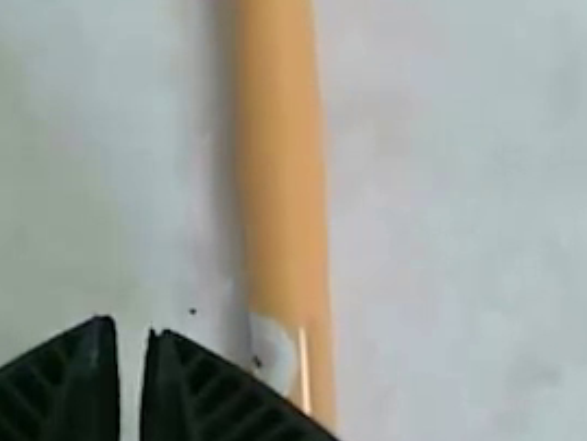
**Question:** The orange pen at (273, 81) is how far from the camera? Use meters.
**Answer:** 0.136 m

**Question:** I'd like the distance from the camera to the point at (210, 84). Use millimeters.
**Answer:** 143 mm

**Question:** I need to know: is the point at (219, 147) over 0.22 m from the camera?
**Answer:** no

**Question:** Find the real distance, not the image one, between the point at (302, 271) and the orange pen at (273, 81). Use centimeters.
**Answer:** 2.7 cm

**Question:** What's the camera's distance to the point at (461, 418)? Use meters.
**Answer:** 0.156 m

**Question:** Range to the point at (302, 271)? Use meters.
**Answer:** 0.140 m

